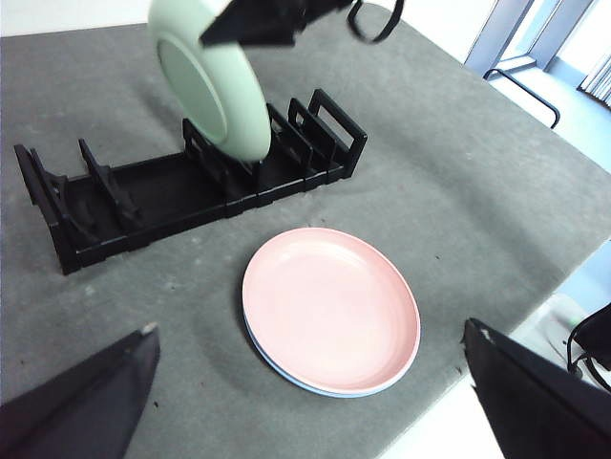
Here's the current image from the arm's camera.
**Question:** Relative to the hand, does the pink plate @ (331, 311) fall on the left or right? Answer in a sentence.
**Answer:** In the photo, the pink plate is found to the right of the gripper.

**Question:** Relative to the hand, does the black plate rack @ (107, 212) fall on the left or right? Answer in a sentence.
**Answer:** In the photo, the black plate rack is found to the left of the gripper.

**Question:** How far forward is the pink plate, measured from the fingertips along where the gripper points? Answer in a sentence.
**Answer:** The gripper's remaining advance to be level with the pink plate is 319 millimetres.

**Question:** How far ahead, along the approach direction, is the black plate rack from the gripper fingers? Answer in a sentence.
**Answer:** The gripper's remaining advance to be level with the black plate rack is 372 millimetres.

